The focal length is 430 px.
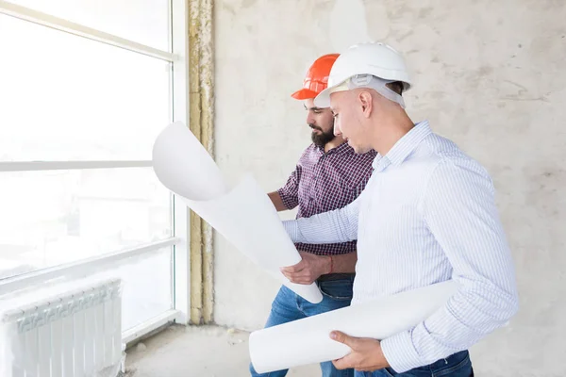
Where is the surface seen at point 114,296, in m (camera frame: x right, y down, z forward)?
(-0.93, 0.60, 2.36)

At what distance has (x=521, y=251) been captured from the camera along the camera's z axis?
8.21ft

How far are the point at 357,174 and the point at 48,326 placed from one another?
157cm

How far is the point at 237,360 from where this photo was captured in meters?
2.84

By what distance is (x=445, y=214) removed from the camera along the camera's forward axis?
0.90 meters

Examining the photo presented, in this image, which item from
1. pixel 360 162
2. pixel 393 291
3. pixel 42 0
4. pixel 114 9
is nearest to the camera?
pixel 393 291

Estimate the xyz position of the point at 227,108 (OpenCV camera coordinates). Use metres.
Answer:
(-0.42, -0.61, 3.24)

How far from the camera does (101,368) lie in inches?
90.4

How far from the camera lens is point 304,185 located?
2.00 metres

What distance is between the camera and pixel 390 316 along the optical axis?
1.01 meters

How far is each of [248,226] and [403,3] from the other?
2.14m

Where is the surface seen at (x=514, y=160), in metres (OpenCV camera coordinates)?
(1.35, -0.16, 2.49)

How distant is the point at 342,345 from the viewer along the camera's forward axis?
1060 mm

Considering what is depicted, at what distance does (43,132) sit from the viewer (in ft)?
7.46

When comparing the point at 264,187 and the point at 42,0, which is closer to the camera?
the point at 42,0

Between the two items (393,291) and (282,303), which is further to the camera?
(282,303)

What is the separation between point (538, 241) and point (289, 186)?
1495 millimetres

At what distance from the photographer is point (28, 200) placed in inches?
86.9

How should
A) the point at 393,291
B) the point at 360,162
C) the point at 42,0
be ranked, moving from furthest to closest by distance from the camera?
the point at 42,0, the point at 360,162, the point at 393,291

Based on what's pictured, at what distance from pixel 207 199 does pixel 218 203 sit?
239 mm

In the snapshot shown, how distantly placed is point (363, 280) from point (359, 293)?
1.8 inches

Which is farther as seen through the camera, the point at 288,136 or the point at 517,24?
the point at 288,136

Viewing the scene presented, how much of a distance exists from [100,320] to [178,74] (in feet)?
6.10
